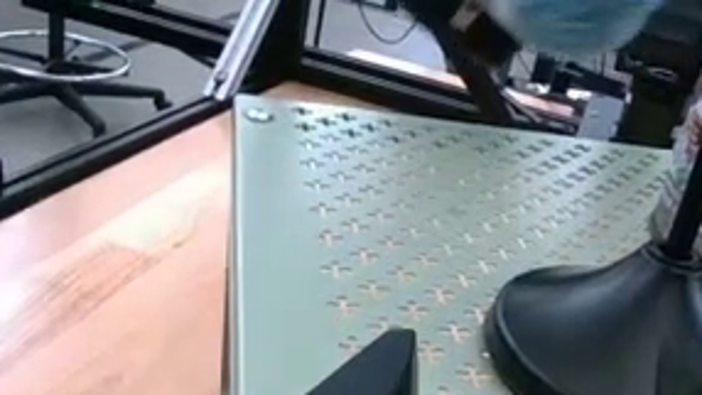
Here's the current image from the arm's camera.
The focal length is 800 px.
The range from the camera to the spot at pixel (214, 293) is 441 mm.
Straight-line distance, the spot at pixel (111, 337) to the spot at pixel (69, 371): 30 mm.
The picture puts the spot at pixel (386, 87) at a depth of 785 mm.
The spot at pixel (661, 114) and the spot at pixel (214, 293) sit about 455 mm from each other.
